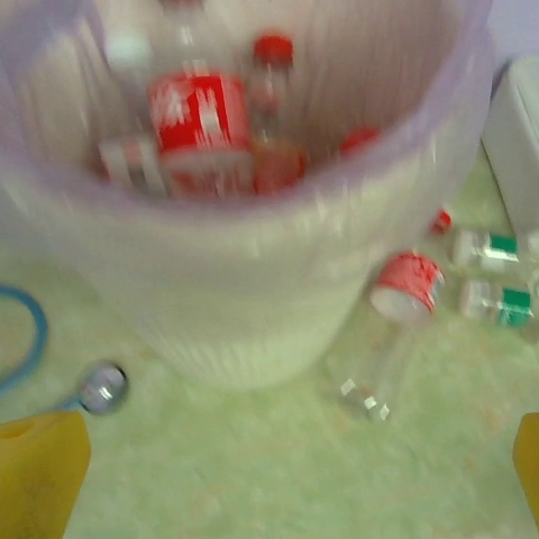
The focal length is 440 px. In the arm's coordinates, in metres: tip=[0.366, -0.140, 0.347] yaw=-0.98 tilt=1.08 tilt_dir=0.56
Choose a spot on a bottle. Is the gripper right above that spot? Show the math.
Bottle: at (197, 92)
Spot straight below the gripper: (277, 511)
Error right in the image ≈ -0.060 m
Error up in the image ≈ 0.200 m
Image right, in the arm's axes = (cos(yaw), sin(yaw)) = (cos(-0.98), sin(-0.98)) = (0.557, -0.830)
Image up, in the arm's axes = (-sin(yaw), cos(yaw)) = (0.830, 0.557)
Move = error right * image right + error up * image up = -0.060 * (0.557, -0.830) + 0.200 * (0.830, 0.557) = (0.133, 0.161) m
New position = tip + move = (0.366, -0.140) + (0.133, 0.161) = (0.499, 0.021) m
Length of the move = sqrt(0.133^2 + 0.161^2) = 0.209 m
Lined up (within 0.02 m)? 0.209 >= 0.02, so no
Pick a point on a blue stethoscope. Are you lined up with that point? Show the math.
Blue stethoscope: at (101, 392)
Spot straight below the gripper: (277, 511)
Error right in the image ≈ -0.168 m
Error up in the image ≈ 0.093 m
Image right, in the arm's axes = (cos(yaw), sin(yaw)) = (cos(-0.98), sin(-0.98)) = (0.557, -0.830)
Image up, in the arm's axes = (-sin(yaw), cos(yaw)) = (0.830, 0.557)
Move = error right * image right + error up * image up = -0.168 * (0.557, -0.830) + 0.093 * (0.830, 0.557) = (-0.016, 0.191) m
New position = tip + move = (0.366, -0.140) + (-0.016, 0.191) = (0.350, 0.051) m
Length of the move = sqrt((-0.016)^2 + 0.191^2) = 0.192 m
Lined up (within 0.02 m)? 0.192 >= 0.02, so no
